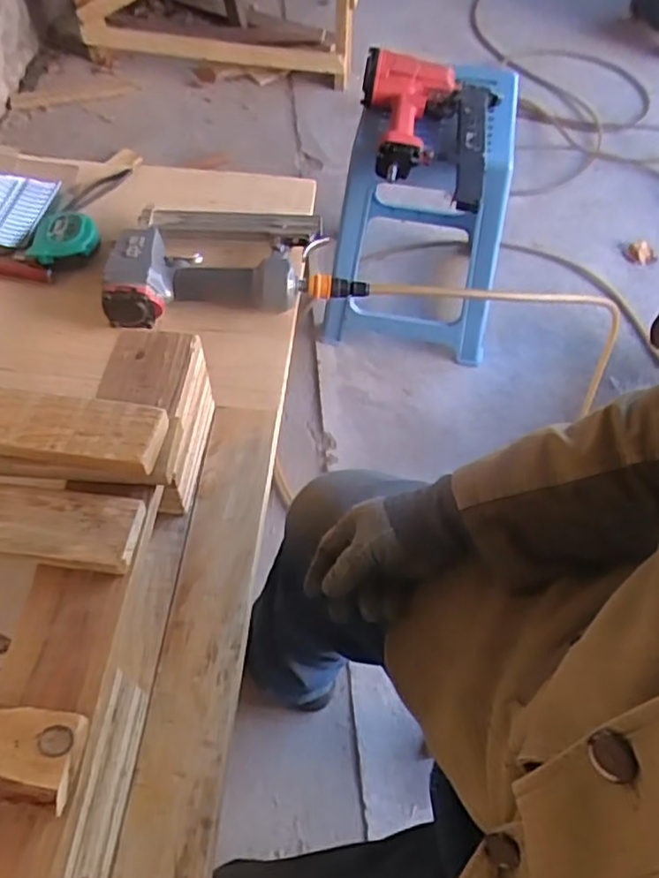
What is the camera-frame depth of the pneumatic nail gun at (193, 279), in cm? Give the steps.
Edges: (116, 241), (326, 239)
True size across the line of sight ~ 22.5 cm
Size in the image = sqrt((326 - 116)**2 + (241 - 239)**2) = 210 px
Focal length ~ 670 px
Depth = focal length * true size / size in the image = 670 * 22.5 / 210 = 71.8 cm
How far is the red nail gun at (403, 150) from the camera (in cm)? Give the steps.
Edges: (412, 55), (390, 183)
True size across the line of sight ~ 21.7 cm
Size in the image = sqrt((412 - 390)**2 + (183 - 55)**2) = 130 px
Depth = focal length * true size / size in the image = 670 * 21.7 / 130 = 111.8 cm
